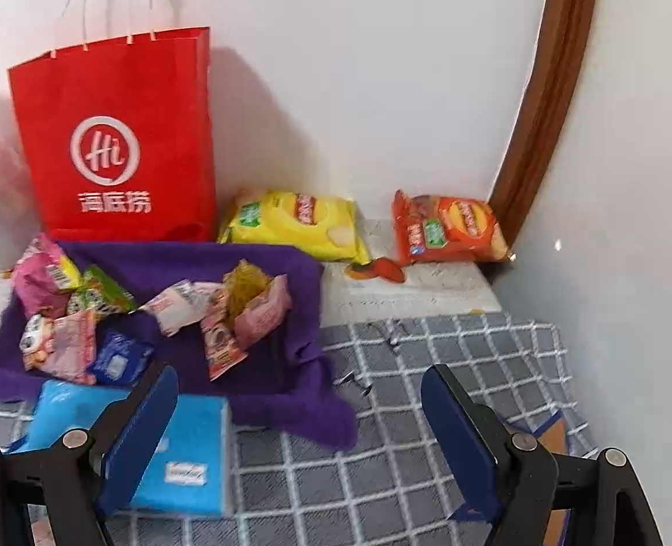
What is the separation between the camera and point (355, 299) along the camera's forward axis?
16.35 inches

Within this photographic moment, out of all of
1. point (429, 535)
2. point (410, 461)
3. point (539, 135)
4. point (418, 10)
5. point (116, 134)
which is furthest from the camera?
point (539, 135)

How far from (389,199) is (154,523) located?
0.515 m

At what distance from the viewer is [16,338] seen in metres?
0.251

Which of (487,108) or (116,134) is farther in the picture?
(487,108)

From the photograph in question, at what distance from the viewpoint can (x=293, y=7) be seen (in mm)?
334

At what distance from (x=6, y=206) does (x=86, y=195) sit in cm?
12.6

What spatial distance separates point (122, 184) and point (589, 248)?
0.597m

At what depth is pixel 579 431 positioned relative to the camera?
1.057 ft

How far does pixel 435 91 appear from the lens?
0.439 meters

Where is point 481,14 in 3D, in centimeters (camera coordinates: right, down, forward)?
(20.9, -34.9, 36.3)

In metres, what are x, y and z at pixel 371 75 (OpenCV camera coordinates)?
(0.051, -0.255, 0.412)

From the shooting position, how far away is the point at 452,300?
44.5cm

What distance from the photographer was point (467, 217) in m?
0.514

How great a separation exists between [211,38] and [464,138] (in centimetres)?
38.5

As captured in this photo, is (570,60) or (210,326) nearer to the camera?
(210,326)

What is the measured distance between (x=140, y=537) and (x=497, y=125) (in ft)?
2.167

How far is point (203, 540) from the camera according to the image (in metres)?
0.192

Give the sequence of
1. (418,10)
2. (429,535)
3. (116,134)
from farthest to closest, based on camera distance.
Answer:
(418,10) → (116,134) → (429,535)

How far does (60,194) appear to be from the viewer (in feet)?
1.056

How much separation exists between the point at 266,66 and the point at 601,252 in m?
0.496

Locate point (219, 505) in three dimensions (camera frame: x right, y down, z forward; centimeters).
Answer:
(-6.8, 14.4, 17.8)
